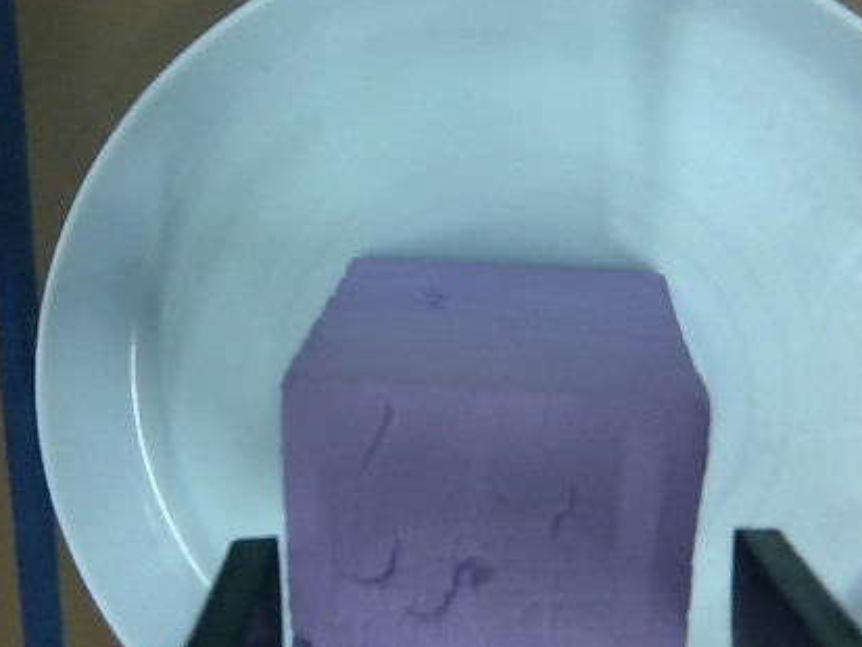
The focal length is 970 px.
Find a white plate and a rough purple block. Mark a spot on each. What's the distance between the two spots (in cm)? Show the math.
White plate: pixel (531, 101), depth ≈ 18.0 cm
Rough purple block: pixel (489, 499), depth ≈ 13.5 cm
Gap in the image plane ≈ 6.2 cm
Depth gap = 18.0 − 13.5 = 4.5 cm
Distance = √(gap in the image plane² + depth gap²) = √(6.2² + 4.5²) = 7.7 cm
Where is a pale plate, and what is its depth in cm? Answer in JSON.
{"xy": [593, 80], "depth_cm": 17.7}
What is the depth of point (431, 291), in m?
0.172
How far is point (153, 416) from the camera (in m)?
0.202
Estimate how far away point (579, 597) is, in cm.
13.6
